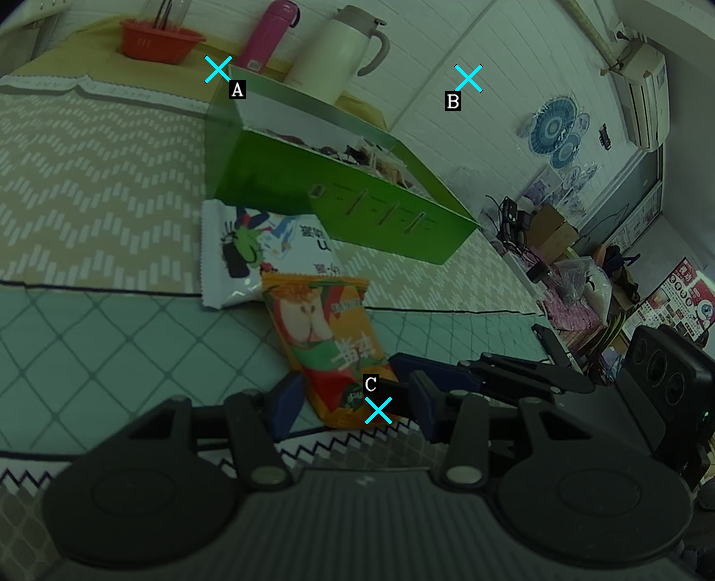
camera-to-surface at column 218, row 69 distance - 505 millimeters.
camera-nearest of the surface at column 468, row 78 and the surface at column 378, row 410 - The surface at column 378, row 410.
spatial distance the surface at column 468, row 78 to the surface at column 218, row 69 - 734 millimeters.
